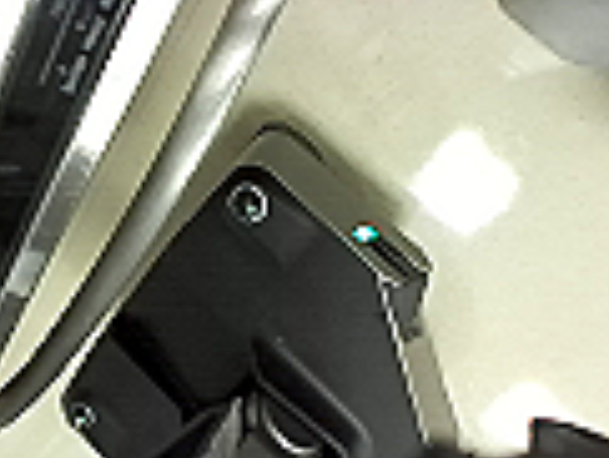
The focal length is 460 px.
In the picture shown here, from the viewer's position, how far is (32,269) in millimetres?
284

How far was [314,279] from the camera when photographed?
607 millimetres

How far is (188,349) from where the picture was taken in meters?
0.759

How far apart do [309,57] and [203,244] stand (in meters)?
0.394

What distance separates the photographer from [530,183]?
79.4 cm

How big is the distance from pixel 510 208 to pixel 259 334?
1.636ft

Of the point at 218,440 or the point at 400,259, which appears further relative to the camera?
the point at 400,259

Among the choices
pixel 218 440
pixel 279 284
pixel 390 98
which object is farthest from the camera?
pixel 390 98

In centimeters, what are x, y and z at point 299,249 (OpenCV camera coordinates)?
(-0.6, 2.7, 60.3)

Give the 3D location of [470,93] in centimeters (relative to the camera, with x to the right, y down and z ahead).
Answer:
(28.2, -23.1, 76.7)

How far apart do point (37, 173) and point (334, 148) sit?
63.6 cm

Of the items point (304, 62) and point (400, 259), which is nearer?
point (400, 259)

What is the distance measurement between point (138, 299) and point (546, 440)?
0.690m

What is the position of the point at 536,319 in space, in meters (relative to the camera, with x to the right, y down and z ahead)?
(0.444, 0.174, 0.867)

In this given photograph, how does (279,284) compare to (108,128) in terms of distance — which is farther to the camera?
(279,284)

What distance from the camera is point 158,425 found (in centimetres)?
77.2

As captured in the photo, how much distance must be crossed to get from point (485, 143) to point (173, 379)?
67.3 centimetres

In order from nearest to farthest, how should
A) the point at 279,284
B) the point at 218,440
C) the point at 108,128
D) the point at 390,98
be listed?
the point at 218,440 → the point at 108,128 → the point at 279,284 → the point at 390,98

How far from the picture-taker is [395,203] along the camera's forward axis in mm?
851

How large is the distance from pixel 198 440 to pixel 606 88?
843 millimetres

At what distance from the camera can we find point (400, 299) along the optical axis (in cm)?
60.1

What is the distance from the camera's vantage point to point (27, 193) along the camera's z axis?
0.252 m

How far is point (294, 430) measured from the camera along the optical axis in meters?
0.599
